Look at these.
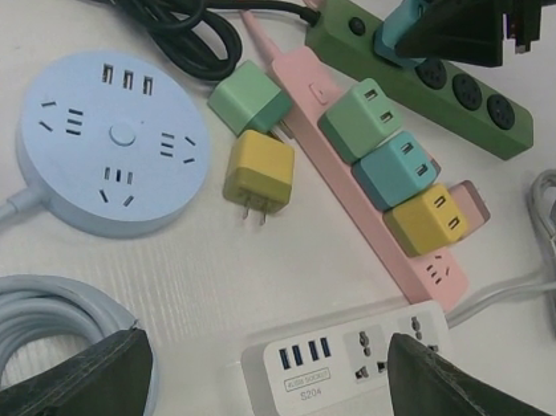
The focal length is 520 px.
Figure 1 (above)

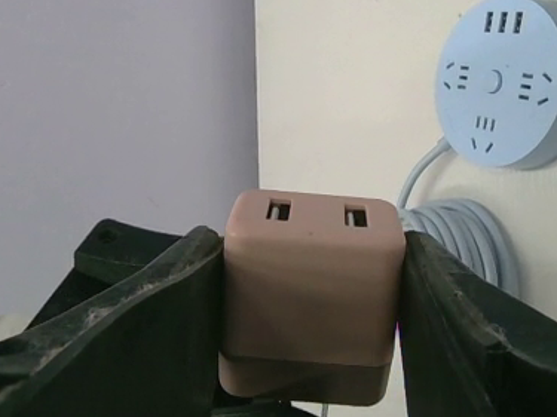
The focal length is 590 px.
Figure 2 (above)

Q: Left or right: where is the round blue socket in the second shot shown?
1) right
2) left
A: 1
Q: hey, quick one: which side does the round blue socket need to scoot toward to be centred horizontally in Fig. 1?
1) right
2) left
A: 1
